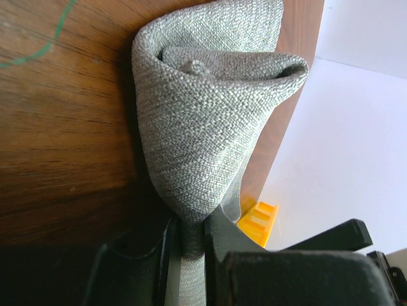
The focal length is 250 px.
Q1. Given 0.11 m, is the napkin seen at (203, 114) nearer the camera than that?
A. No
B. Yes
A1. B. Yes

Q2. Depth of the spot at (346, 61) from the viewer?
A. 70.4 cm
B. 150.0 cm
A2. A. 70.4 cm

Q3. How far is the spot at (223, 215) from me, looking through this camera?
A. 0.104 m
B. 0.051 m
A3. A. 0.104 m

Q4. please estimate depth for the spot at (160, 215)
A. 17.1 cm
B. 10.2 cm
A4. B. 10.2 cm

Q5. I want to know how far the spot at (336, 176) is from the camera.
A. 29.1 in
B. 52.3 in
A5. A. 29.1 in

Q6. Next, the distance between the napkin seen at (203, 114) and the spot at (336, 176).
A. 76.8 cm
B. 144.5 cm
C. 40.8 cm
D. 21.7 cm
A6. A. 76.8 cm

